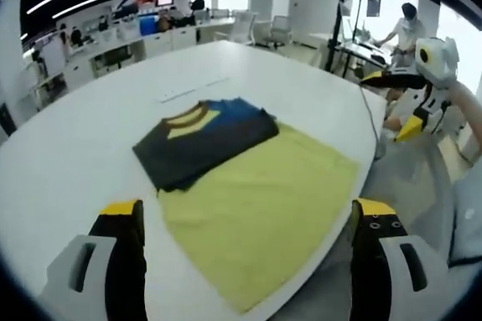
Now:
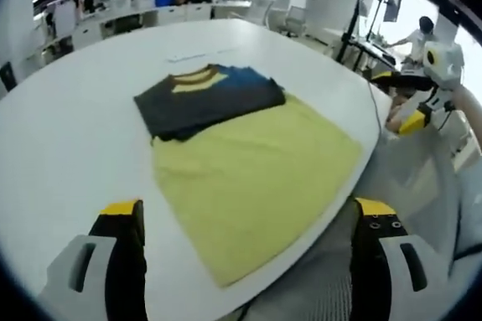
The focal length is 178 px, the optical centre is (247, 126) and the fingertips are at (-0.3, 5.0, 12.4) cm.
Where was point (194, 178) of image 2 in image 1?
[201, 225]
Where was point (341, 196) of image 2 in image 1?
[342, 218]
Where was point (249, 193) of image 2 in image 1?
[253, 232]
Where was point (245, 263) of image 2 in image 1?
[257, 291]
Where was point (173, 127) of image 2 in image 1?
[175, 177]
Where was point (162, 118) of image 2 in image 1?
[162, 168]
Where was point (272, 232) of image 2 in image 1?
[279, 263]
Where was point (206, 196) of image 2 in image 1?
[215, 241]
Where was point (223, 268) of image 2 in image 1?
[238, 297]
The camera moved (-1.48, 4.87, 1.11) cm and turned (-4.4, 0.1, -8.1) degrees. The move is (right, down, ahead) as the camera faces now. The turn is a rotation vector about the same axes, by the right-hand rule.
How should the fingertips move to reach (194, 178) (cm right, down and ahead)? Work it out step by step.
Match in image 1: (201, 225)
Lens distortion: too large to triangulate
Depth by eye ≈ 23.5 cm
Right of the camera ≈ -7.4 cm
Down from the camera ≈ 7.2 cm
Offset = (right, down, depth) − fingertips = (-7.4, 7.2, 23.5) − (-0.3, 5.0, 12.4) = (-7.1, 2.2, 11.1) cm
Would the fingertips close on that exact spot? no
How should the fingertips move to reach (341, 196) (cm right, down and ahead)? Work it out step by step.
Match in image 1: (342, 218)
Lens distortion: too large to triangulate
Depth by eye ≈ 24.5 cm
Right of the camera ≈ 15.4 cm
Down from the camera ≈ 11.4 cm
Offset = (right, down, depth) − fingertips = (15.4, 11.4, 24.5) − (-0.3, 5.0, 12.4) = (15.7, 6.4, 12.1) cm
Would the fingertips close on that exact spot? no
